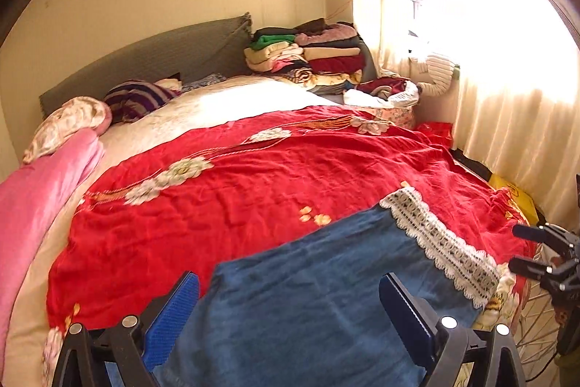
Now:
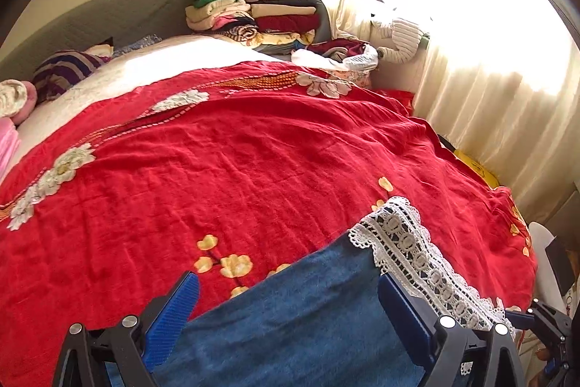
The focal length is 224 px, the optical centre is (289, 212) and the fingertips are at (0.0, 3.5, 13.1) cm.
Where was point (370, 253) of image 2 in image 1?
[389, 211]
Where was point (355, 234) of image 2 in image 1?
[382, 202]
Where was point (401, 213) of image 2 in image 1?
[408, 194]
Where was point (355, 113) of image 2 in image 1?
[390, 144]
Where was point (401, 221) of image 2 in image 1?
[408, 196]
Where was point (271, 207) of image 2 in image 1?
[340, 196]
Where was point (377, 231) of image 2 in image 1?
[395, 201]
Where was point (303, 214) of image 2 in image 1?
[357, 198]
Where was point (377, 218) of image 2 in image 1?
[394, 195]
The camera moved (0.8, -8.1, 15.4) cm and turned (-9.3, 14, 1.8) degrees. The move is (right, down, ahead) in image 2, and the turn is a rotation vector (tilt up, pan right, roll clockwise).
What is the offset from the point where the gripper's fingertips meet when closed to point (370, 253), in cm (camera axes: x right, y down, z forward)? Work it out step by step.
Same point in image 1: (389, 211)
Lens distortion: small
Without the rotation = (389, 211) rotated by (9.3, -14, -1.8) degrees = (329, 173)
Parallax in y = 173 - 253 = -80 px
Pixels from centre = 173 - 212 = -39 px
Depth = (focal length * move down - pixels from centre * move ahead) / parallax = (224 * (-8.1) - (-39) * 15.4) / (-80) = (-1814.4 - (-600.6)) / (-80) = -1213.8 / (-80) = 15.2 cm
Right of the camera: about 5.8 cm
Down from the camera: about 2.9 cm
Offset = (right, down, depth) - fingertips = (5.8, 2.9, 15.2) - (0.0, 3.5, 13.1) = (5.8, -0.6, 2.1) cm
Would the fingertips close on that exact spot? no
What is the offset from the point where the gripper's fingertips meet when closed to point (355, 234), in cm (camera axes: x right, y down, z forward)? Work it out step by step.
Same point in image 1: (382, 202)
Lens distortion: small
Without the rotation = (382, 202) rotated by (9.3, -14, -1.8) degrees = (323, 165)
Parallax in y = 165 - 234 = -69 px
Pixels from centre = 165 - 212 = -47 px
Depth = (focal length * move down - pixels from centre * move ahead) / parallax = (224 * (-8.1) - (-47) * 15.4) / (-69) = (-1814.4 - (-723.8)) / (-69) = -1090.6 / (-69) = 15.8 cm
Right of the camera: about 4.8 cm
Down from the camera: about 1.6 cm
Offset = (right, down, depth) - fingertips = (4.8, 1.6, 15.8) - (0.0, 3.5, 13.1) = (4.8, -1.9, 2.7) cm
Would the fingertips close on that exact spot? no
